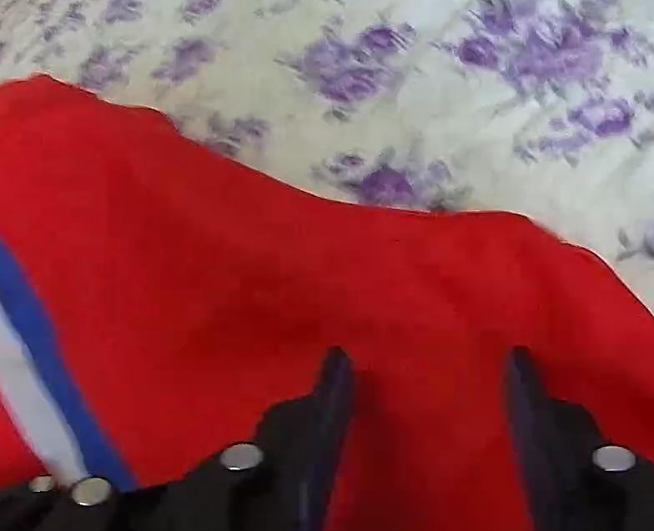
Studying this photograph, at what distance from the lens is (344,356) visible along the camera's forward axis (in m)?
0.122

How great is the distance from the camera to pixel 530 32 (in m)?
0.183

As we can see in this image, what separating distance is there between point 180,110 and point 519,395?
0.190 meters

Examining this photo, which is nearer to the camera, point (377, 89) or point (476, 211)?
point (476, 211)

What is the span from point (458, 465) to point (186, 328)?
86mm

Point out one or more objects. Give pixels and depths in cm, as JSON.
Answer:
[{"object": "bed", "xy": [595, 39], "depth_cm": 16.9}]

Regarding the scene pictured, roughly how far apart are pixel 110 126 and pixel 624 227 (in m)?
0.179

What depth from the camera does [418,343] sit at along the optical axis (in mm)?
133

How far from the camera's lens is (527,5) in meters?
0.191

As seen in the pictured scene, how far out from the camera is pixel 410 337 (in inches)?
5.27

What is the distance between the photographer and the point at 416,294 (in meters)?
0.137

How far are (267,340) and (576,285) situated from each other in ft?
0.281

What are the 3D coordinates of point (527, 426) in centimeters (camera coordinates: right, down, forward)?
(3.7, 3.2, 9.0)

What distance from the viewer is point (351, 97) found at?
0.196 m

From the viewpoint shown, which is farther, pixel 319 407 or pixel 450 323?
pixel 450 323

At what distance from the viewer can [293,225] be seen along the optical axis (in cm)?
15.4

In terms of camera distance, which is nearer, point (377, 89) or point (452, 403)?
point (452, 403)

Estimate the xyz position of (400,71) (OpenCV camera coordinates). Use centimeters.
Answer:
(2.8, -7.8, 19.5)
